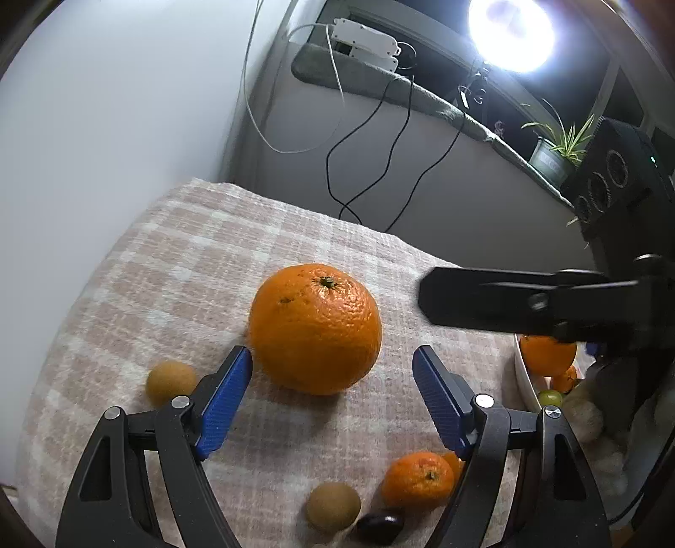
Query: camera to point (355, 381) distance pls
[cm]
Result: ~12.5 cm
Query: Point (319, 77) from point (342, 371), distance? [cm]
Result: ~47.4 cm
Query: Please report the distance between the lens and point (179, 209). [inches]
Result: ~7.9 in
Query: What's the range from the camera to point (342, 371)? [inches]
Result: ~4.5 in
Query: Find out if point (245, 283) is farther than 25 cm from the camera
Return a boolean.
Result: False
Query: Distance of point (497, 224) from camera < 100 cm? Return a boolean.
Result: True
